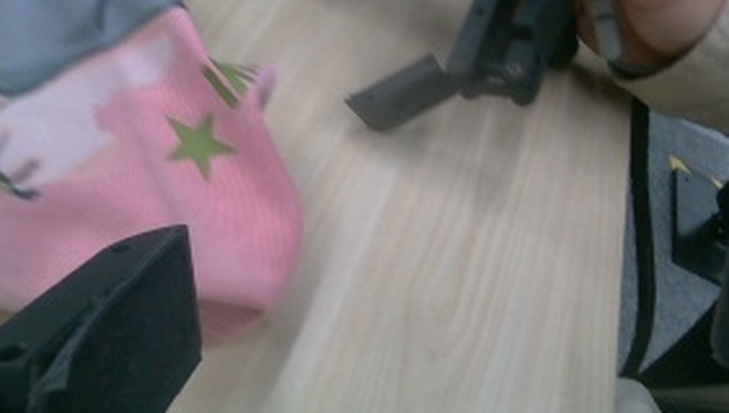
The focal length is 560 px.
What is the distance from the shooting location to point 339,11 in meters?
0.28

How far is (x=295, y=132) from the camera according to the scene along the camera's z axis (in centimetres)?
23.0

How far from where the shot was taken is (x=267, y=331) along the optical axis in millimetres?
181

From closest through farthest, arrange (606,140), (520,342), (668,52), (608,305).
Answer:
(520,342) → (608,305) → (668,52) → (606,140)

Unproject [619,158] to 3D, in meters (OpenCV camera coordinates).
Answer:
(0.133, -0.025, 0.284)

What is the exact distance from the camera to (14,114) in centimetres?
12.1

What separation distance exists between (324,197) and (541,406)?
11.0 centimetres

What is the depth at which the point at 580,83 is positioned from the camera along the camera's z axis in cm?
31.2

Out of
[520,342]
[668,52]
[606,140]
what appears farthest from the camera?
[606,140]

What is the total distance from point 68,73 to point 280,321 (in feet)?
0.32

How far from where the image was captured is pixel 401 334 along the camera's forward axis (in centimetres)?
19.4

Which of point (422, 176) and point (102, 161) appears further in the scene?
point (422, 176)

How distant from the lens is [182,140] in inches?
5.58

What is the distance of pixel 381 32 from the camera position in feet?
0.93

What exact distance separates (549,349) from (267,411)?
106mm

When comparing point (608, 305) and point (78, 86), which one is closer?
point (78, 86)

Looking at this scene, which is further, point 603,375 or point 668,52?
point 668,52

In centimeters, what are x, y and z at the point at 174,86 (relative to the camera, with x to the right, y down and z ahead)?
(-4.6, -2.9, 14.1)

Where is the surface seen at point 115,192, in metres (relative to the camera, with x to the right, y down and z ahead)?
(-0.053, -0.003, 0.123)

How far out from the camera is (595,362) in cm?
21.0

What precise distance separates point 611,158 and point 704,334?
0.19m

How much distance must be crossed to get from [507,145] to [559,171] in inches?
1.12

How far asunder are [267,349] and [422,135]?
120 millimetres
